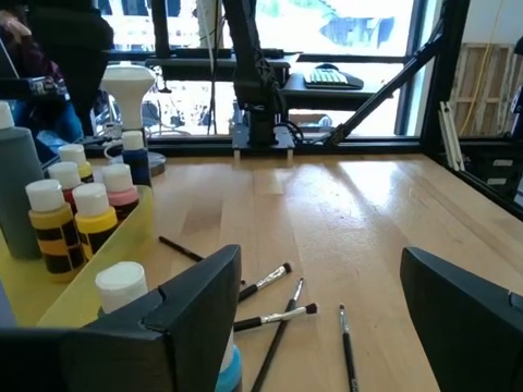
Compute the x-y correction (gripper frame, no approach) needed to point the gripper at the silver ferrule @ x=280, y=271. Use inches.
Shift 0.7 inches left and 5.6 inches down.
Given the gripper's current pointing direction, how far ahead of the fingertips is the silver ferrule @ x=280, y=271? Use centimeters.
It's 22.7 centimeters.
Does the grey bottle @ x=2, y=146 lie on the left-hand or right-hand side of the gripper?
Confirmed: left.
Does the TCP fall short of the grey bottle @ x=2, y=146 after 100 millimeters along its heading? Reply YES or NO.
YES
